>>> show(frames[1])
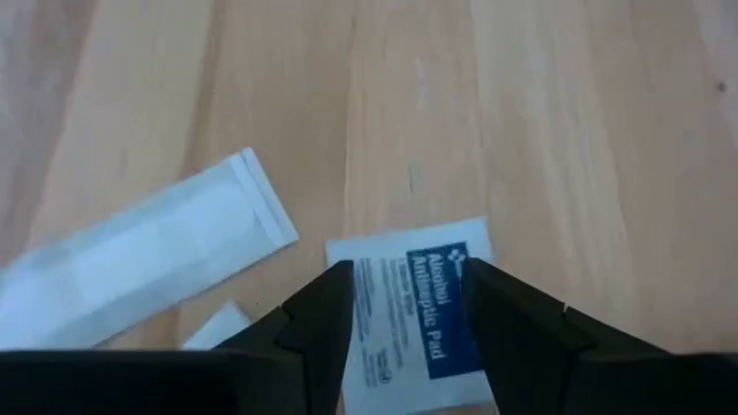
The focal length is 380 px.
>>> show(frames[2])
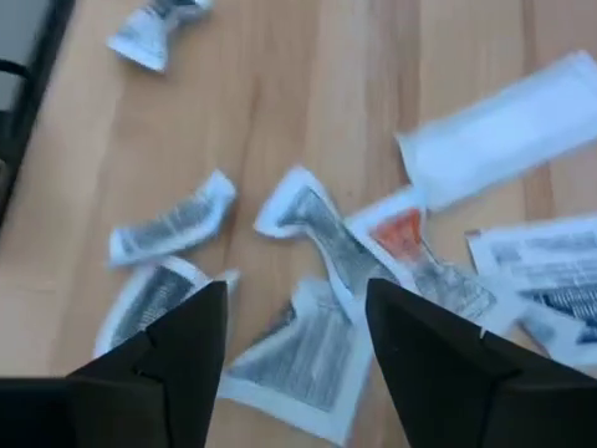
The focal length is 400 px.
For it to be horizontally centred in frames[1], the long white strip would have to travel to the right.
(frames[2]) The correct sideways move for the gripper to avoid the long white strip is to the left.
